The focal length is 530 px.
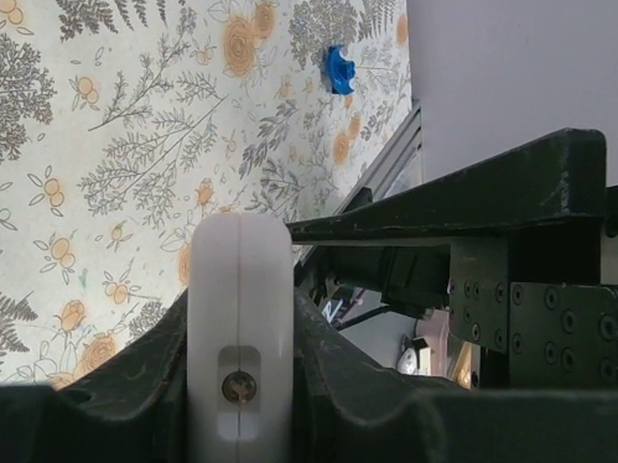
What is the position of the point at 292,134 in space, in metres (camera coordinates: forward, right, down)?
(0.508, -0.017, -0.093)

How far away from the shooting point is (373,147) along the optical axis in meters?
0.697

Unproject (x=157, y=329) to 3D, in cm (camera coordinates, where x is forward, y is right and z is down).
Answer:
(10.8, -3.2, 2.0)

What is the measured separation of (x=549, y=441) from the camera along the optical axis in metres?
0.035

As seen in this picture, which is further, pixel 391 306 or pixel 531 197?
pixel 391 306

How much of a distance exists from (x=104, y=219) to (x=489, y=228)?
243mm

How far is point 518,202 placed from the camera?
0.476 ft

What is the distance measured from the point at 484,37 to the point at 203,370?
741 mm

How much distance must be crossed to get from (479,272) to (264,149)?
0.994ft

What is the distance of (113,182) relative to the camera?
324 mm

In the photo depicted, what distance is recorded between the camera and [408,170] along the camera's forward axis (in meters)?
0.826

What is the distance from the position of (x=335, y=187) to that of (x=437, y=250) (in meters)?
0.140

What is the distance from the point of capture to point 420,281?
21.35 inches

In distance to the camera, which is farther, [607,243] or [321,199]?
[321,199]

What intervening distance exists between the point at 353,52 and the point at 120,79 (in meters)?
0.340

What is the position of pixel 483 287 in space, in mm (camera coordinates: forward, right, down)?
(194, 61, 20)

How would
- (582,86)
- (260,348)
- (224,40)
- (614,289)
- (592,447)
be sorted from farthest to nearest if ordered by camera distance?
1. (582,86)
2. (224,40)
3. (614,289)
4. (260,348)
5. (592,447)

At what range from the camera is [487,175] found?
0.154 m

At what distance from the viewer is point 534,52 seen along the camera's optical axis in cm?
71.0

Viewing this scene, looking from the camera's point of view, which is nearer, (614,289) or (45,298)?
(614,289)

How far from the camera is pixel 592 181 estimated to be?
0.438 feet

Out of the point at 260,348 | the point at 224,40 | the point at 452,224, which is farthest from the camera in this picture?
the point at 224,40

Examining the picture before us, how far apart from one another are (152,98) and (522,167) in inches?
10.35
